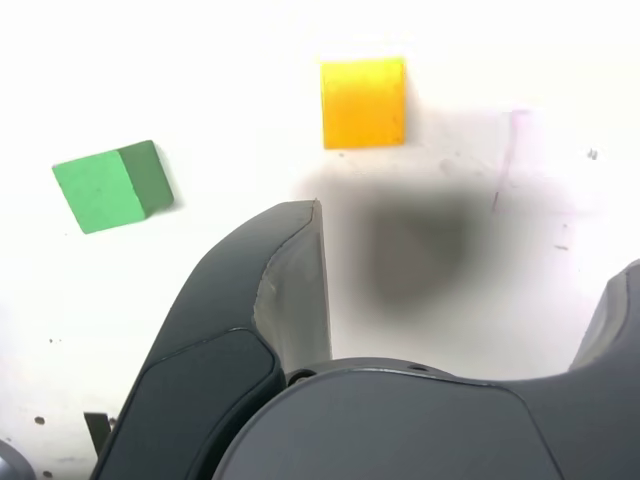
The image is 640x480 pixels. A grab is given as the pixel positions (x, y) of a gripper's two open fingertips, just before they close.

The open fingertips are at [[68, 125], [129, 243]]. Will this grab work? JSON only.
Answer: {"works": true}

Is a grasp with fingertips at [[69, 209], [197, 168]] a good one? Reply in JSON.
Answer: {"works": true}

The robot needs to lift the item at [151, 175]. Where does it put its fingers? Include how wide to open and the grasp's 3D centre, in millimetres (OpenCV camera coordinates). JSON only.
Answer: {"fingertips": [[95, 135], [132, 228]], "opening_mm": 59, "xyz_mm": [-122, -34, 235]}

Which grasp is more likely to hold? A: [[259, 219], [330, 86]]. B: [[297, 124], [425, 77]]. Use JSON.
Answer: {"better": "B", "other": "finger_hits_object"}

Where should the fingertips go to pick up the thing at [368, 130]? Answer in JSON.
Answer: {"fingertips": [[303, 106], [416, 98]]}

